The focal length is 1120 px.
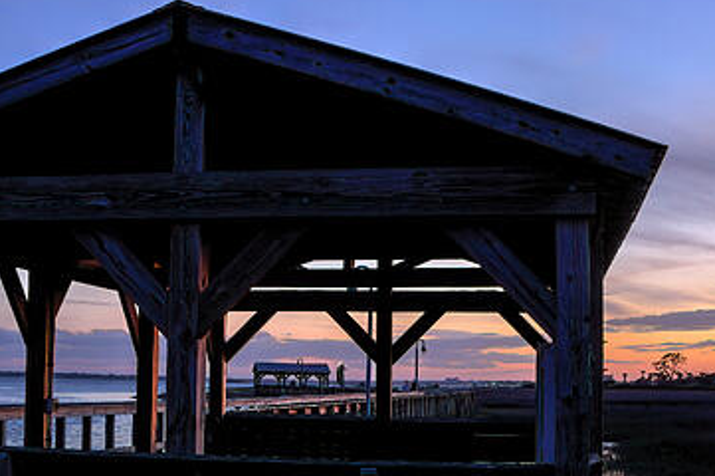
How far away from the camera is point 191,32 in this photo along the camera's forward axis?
8.47m

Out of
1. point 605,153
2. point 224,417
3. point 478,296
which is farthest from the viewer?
point 478,296

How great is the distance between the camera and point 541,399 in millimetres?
8848

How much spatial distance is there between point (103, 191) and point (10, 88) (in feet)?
3.95

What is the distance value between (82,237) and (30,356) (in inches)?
175

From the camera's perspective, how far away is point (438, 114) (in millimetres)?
7992

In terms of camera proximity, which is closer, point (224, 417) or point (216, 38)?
point (216, 38)

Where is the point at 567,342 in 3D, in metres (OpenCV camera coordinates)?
(1.36, 0.68, 7.47)

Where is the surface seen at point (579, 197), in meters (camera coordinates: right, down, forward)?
(1.50, -0.28, 7.82)

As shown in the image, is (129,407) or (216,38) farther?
(129,407)

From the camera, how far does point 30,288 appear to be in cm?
1253

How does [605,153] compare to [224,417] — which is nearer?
[605,153]

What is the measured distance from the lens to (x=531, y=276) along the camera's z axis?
7.71 m

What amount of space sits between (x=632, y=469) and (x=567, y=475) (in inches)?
1130

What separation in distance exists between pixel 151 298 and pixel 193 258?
44 cm

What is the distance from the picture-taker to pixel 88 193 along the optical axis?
8.52 meters

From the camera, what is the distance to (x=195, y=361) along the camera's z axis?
26.8ft

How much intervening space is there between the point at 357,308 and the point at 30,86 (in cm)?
756

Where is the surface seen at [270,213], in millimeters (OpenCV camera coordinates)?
(-649, -183, 8216)

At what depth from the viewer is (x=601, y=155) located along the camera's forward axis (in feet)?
25.1

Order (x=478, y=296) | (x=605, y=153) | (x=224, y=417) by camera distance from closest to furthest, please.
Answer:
(x=605, y=153) → (x=224, y=417) → (x=478, y=296)

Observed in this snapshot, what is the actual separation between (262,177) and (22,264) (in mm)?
5035

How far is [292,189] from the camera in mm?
8227
